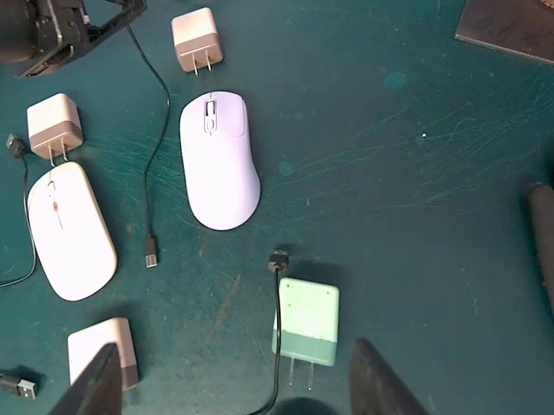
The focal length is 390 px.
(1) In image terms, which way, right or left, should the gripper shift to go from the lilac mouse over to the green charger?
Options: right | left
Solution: right
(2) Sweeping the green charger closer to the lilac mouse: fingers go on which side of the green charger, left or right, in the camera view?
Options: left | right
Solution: right
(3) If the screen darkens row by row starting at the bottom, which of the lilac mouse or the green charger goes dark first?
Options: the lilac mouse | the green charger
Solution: the green charger
